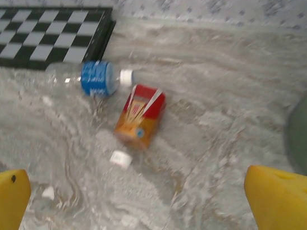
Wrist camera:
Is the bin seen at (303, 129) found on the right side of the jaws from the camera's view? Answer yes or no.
Yes
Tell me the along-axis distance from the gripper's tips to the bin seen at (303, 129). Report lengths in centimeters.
18.4 cm forward.
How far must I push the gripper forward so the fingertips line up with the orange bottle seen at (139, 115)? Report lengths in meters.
0.214 m forward.
